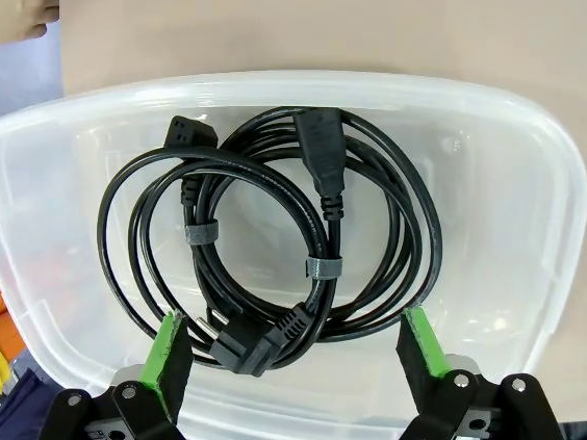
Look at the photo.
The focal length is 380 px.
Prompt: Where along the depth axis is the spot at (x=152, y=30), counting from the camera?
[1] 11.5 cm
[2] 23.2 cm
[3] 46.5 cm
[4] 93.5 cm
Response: [2]

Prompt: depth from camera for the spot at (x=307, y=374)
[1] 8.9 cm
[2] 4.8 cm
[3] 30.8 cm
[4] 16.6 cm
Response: [3]

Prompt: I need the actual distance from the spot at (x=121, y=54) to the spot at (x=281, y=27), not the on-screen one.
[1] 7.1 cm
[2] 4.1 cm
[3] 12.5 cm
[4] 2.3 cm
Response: [3]

